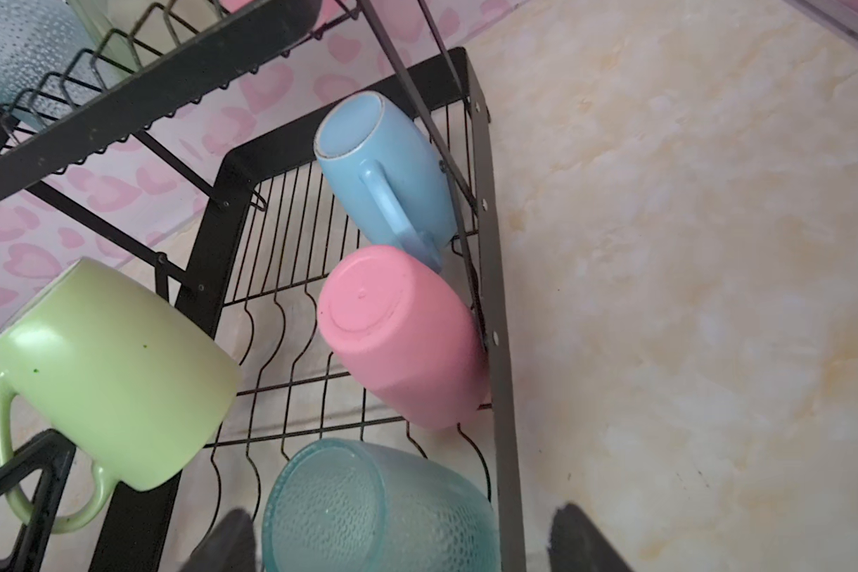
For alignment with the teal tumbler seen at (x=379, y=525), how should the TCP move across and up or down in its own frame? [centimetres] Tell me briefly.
Go 0.7 centimetres to the left and 6.8 centimetres down.
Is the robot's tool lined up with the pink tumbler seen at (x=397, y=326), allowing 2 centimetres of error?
no
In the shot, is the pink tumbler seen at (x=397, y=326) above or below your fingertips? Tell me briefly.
In the shot, the pink tumbler seen at (x=397, y=326) is above the fingertips.
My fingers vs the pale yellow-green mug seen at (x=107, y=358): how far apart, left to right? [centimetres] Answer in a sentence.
Lining my fingers up with the pale yellow-green mug seen at (x=107, y=358) takes a sideways move of 14.2 centimetres to the left.
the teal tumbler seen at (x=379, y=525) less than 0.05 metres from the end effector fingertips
no
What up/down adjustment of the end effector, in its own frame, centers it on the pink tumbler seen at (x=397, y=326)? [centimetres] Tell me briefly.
It's 3.7 centimetres down in the gripper's frame.
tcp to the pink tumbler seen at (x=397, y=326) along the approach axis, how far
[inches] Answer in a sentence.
The remaining forward travel before the fingers are even with the pink tumbler seen at (x=397, y=326) is 5.0 inches.
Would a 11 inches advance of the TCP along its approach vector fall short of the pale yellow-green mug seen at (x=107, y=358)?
no
